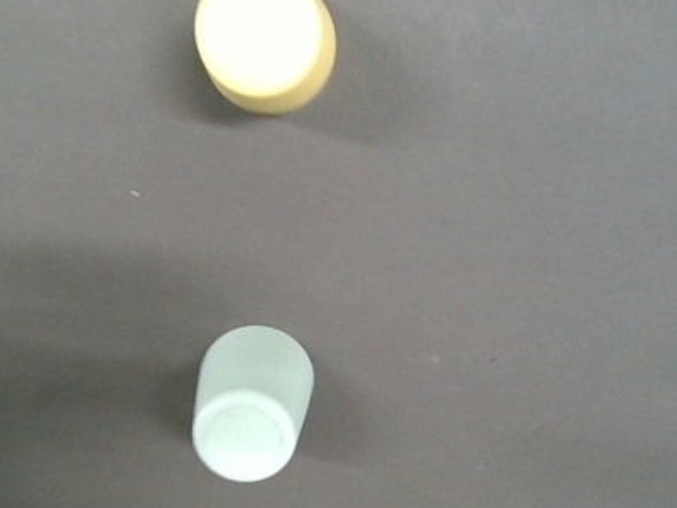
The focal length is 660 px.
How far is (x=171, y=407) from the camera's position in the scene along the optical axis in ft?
1.399

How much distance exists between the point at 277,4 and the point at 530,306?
24.2 centimetres

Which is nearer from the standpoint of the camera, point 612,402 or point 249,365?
point 249,365

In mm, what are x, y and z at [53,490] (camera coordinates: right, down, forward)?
(-203, 168, 434)

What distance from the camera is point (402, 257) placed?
1.356 feet

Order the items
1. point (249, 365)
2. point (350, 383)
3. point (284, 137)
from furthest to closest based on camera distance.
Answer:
point (350, 383) → point (284, 137) → point (249, 365)

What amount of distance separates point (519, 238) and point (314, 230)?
12.5cm

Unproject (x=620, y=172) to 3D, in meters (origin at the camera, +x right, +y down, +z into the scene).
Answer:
(0.167, -0.047, 0.410)

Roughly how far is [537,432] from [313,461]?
152 mm

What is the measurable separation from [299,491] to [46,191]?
0.261m

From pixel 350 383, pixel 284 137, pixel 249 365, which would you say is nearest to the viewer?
pixel 249 365

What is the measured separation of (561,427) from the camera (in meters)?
0.442

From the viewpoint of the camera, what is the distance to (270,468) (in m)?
0.342

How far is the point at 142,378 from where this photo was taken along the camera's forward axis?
42.1 cm

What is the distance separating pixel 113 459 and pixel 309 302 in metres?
0.177

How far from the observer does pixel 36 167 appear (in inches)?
15.34

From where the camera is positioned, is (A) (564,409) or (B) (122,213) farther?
(A) (564,409)

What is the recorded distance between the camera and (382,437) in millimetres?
438

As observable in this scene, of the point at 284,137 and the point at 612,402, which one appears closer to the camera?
the point at 284,137

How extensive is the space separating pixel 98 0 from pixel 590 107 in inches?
11.39

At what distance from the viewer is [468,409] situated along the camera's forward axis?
1.433 feet

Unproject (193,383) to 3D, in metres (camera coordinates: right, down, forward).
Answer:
(-0.097, 0.087, 0.424)

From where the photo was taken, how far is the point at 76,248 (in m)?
0.401
